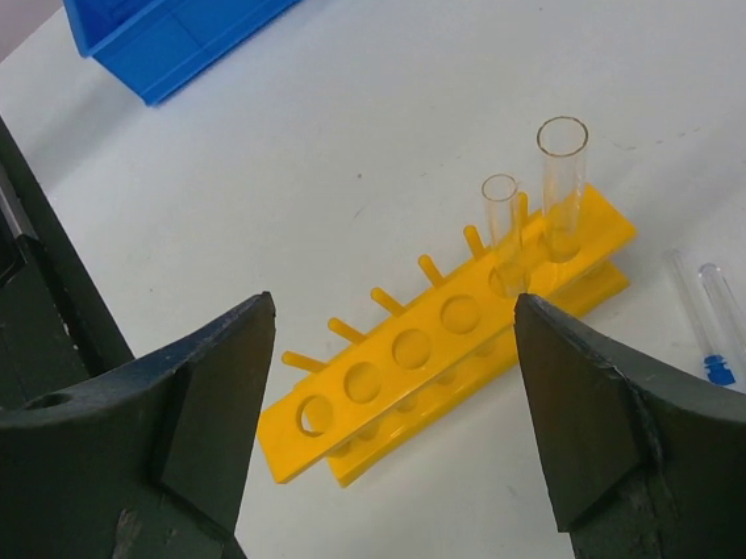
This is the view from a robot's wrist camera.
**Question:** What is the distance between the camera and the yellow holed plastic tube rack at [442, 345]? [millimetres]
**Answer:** 272mm.

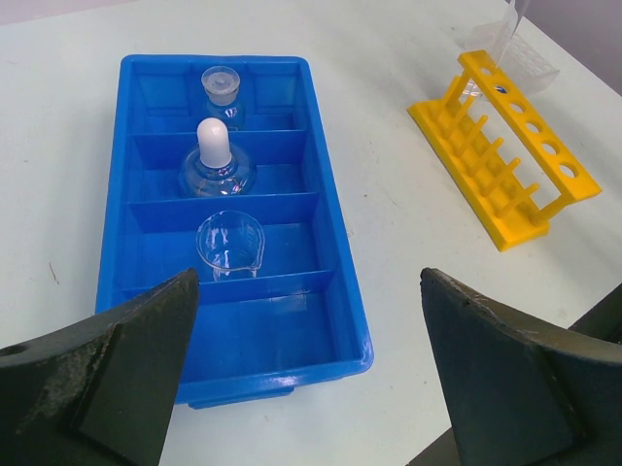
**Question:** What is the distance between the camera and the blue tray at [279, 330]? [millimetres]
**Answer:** 359mm.

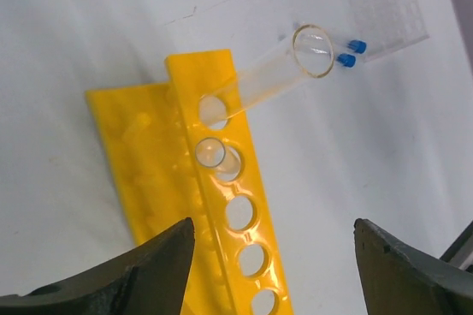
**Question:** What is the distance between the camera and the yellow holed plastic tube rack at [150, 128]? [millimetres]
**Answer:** 251mm.

